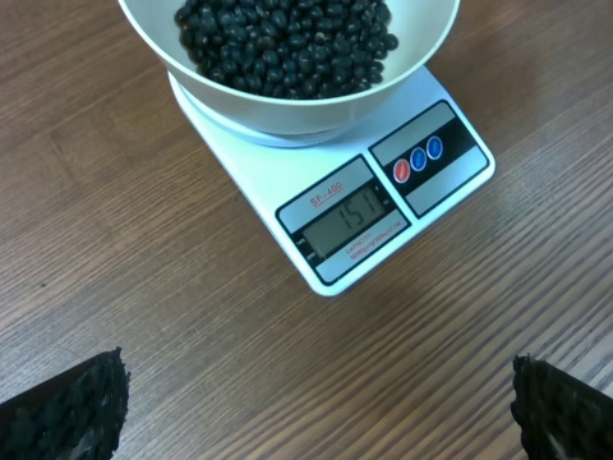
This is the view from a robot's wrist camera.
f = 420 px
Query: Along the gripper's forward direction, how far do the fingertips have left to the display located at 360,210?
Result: around 16.4 centimeters
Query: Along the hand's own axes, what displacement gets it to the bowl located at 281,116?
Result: left 2.1 centimeters / up 3.6 centimeters / forward 12.0 centimeters
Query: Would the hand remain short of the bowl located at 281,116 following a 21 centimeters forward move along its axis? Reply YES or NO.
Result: NO
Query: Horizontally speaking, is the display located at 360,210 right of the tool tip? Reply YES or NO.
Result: YES
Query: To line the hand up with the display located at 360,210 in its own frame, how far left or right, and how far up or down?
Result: right 1.9 centimeters / down 2.8 centimeters
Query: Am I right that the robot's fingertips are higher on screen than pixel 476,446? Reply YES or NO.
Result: YES
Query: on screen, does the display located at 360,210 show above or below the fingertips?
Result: above
